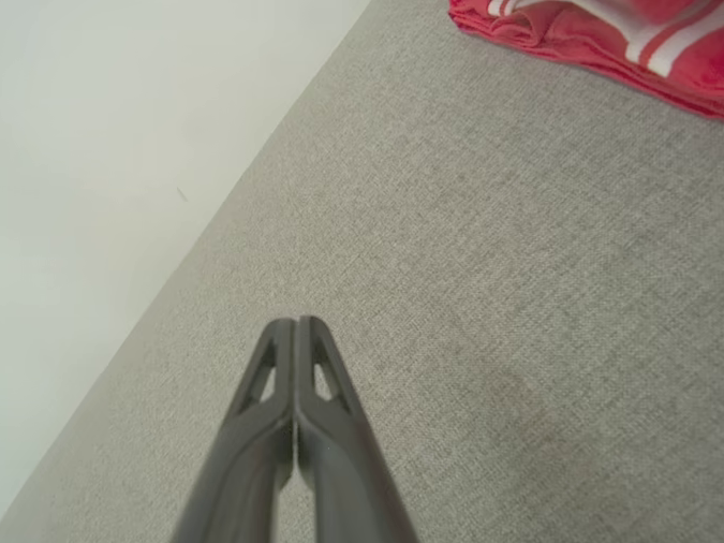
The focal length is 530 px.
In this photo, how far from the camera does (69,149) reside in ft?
1.812

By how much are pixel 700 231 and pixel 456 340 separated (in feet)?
0.271

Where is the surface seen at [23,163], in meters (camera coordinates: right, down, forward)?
(-0.365, -0.118, 0.545)

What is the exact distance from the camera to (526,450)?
0.528 ft

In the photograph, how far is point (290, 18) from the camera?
55.9 cm

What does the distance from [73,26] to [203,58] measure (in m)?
0.127

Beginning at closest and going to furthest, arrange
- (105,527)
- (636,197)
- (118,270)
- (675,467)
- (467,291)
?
(675,467), (636,197), (467,291), (105,527), (118,270)

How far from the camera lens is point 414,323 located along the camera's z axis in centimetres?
22.0

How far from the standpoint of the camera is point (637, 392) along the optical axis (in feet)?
0.487

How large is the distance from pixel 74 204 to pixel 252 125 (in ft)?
0.726

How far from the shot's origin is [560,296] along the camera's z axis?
0.586 ft

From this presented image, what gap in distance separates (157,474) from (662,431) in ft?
0.918

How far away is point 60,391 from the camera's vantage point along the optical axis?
2.179 feet

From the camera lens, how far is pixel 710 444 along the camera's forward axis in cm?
13.2

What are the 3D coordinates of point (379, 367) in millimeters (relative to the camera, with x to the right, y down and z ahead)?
(7, 41, 222)

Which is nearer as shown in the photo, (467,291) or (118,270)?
(467,291)

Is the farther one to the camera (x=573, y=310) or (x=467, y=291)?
(x=467, y=291)

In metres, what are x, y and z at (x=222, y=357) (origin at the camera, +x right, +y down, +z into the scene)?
(-0.087, 0.054, 0.319)

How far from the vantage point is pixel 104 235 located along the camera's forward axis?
1.965ft

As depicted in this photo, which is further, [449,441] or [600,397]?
[449,441]

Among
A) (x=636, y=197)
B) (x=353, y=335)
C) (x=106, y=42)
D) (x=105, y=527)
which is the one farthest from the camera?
(x=106, y=42)

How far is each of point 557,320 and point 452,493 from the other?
0.066 m

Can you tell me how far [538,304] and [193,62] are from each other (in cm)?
49.4
